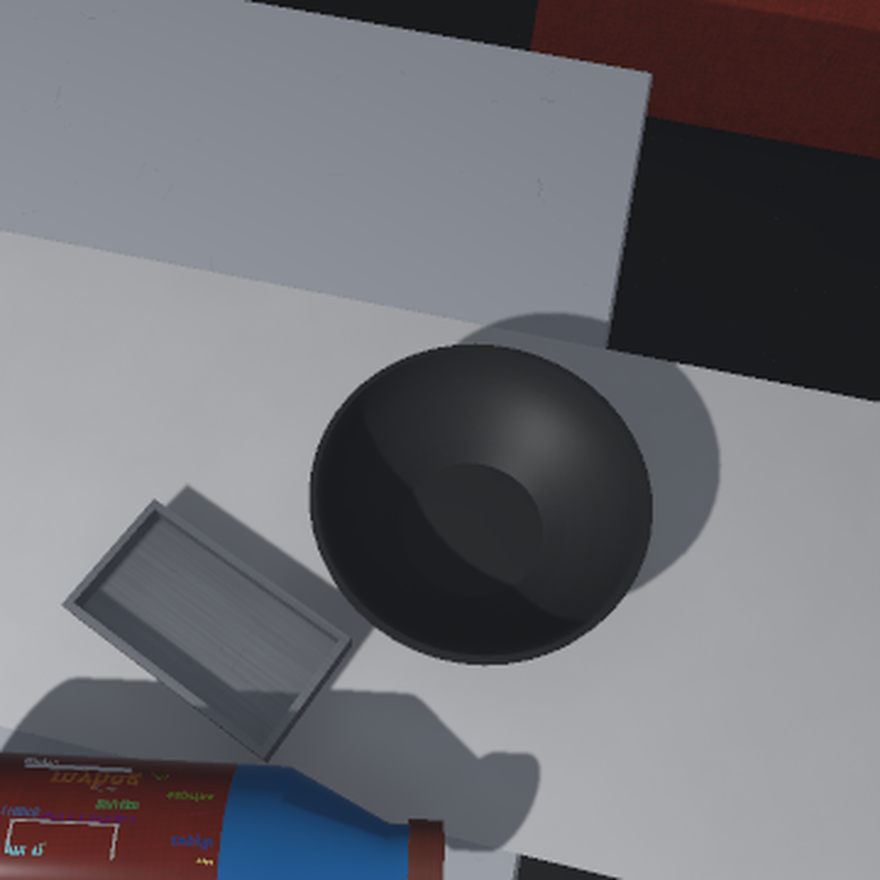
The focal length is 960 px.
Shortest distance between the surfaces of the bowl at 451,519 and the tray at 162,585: 17 mm
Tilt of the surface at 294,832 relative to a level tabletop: 29 degrees
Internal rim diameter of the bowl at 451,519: 140 mm
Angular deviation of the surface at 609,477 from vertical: 35 degrees
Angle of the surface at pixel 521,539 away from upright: 90 degrees
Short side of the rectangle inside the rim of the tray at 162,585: 54 mm
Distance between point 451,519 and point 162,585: 136 mm
